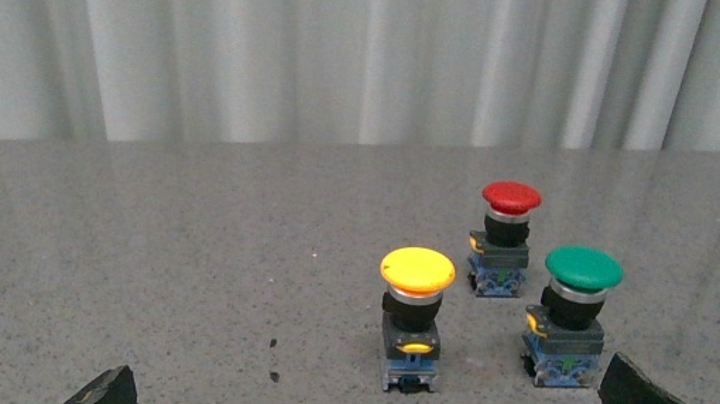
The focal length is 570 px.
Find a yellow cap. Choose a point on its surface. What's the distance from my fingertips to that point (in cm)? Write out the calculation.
Where the fingertips would meet: at (356, 379), depth: about 10.2 cm
Yellow cap: at (415, 270), depth: about 29.4 cm
Ahead = object depth - fingertip depth = 29.4 - 10.2 = 19.2 cm
Right of the fingertips: about 4.8 cm
Down from the fingertips: about -1.7 cm
Total distance = sqrt(ahead^2 + right^2 + down^2) = sqrt(19.2^2 + 4.8^2 + (-1.7)^2) = 19.9 cm
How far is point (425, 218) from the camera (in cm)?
51.9
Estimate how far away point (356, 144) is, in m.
0.707
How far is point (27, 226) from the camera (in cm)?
49.8
